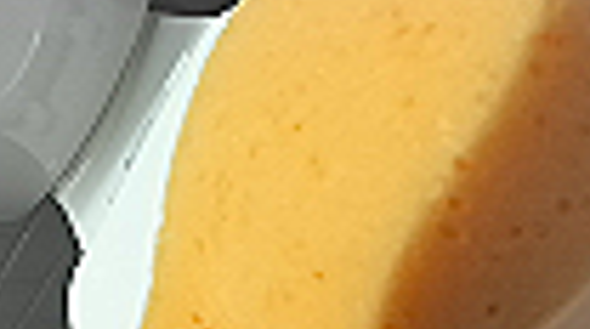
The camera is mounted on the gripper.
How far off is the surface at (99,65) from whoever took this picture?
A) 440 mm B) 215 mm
A
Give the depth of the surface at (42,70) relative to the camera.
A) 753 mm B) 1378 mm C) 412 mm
C
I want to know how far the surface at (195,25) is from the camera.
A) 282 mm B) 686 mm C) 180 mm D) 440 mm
D
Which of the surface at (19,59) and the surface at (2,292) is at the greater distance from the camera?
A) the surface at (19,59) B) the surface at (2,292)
B
